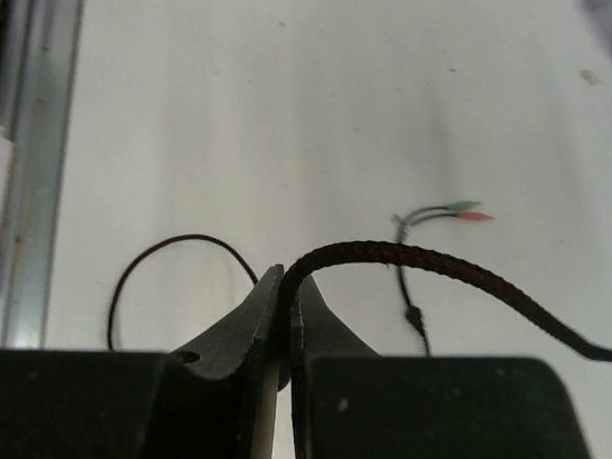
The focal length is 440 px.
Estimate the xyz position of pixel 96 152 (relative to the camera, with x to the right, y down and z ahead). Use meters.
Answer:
(-0.194, -0.071, 0.403)

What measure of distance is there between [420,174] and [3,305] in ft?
1.35

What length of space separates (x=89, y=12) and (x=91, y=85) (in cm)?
8.6

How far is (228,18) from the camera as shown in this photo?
1.583ft

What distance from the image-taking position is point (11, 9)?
1.373 ft

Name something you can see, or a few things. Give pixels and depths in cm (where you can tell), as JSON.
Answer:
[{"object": "thin braided black cable", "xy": [452, 269]}, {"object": "metal rail", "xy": [34, 144], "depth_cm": 39.2}]

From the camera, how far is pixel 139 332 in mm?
367

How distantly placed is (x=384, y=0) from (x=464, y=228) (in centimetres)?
30.6

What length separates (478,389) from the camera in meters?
0.03

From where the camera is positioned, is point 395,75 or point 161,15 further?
point 395,75

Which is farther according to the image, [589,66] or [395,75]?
[589,66]

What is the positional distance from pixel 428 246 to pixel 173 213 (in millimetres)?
259

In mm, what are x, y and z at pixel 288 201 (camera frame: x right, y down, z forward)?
(-17, -28, 435)

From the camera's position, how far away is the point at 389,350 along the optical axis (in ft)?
1.36

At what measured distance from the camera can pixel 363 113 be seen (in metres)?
0.49

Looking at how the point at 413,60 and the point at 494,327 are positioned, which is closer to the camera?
the point at 494,327

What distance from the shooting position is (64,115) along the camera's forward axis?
406mm

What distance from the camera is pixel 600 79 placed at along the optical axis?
605 mm
